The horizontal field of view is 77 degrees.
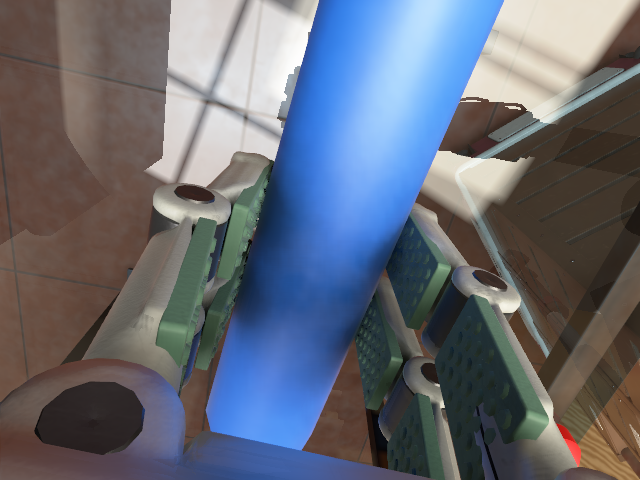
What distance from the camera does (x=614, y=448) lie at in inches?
37.42

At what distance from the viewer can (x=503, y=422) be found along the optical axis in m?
0.060

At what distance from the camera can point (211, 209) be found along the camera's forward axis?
3.21 inches

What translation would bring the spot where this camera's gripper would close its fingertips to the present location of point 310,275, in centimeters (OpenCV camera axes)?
(-0.1, 0.1, -1.7)

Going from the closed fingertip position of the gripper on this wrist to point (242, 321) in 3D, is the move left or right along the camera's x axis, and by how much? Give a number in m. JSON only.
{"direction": "left", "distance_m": 0.023}

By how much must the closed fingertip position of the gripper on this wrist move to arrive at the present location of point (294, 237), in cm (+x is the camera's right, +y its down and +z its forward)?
(-0.5, -1.0, -1.9)

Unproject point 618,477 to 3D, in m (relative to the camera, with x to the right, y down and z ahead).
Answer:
(0.811, 0.645, 1.096)

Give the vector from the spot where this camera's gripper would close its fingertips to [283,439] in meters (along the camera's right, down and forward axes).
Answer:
(-0.011, 0.061, 0.012)

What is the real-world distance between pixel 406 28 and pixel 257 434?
0.129 m

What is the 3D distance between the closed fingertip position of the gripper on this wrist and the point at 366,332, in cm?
2.8

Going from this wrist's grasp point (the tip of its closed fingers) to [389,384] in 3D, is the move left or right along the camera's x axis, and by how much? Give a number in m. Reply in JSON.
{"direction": "right", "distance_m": 0.021}

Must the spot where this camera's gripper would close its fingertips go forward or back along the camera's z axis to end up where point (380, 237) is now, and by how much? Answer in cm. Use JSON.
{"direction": "back", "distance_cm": 1.8}

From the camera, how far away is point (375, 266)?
0.384 ft

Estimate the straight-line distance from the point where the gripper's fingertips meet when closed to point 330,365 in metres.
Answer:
0.032

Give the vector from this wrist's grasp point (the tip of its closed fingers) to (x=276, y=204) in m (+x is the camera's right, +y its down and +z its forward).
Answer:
(-0.011, -0.019, -0.017)

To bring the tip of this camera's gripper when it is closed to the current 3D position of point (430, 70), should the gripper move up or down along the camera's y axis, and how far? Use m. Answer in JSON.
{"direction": "up", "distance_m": 0.047}

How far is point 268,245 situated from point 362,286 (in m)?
0.030

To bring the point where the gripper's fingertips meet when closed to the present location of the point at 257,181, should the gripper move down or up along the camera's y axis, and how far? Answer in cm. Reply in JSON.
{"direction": "up", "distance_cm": 2.5}

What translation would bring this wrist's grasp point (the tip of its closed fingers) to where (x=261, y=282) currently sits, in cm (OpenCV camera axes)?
(-1.6, 0.4, -0.9)

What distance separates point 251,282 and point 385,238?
0.043 m
